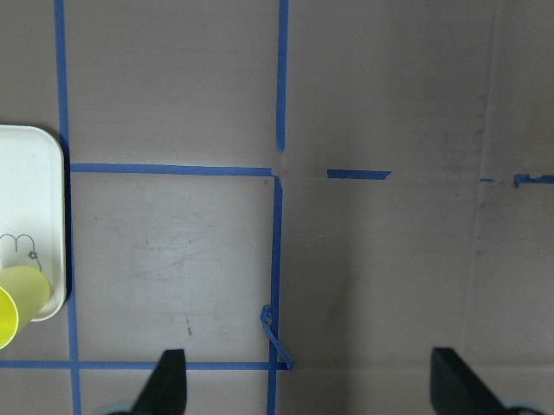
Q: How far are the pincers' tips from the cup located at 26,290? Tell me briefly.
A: About 37.7 cm from the cup located at 26,290.
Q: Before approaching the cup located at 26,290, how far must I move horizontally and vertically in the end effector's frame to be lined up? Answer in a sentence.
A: The gripper should go 27.6 cm to the left and 5.4 cm down.
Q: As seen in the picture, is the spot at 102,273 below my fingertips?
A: No.
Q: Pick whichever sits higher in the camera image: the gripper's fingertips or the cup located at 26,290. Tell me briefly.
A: In the camera image, the cup located at 26,290 appears higher than the gripper's fingertips.
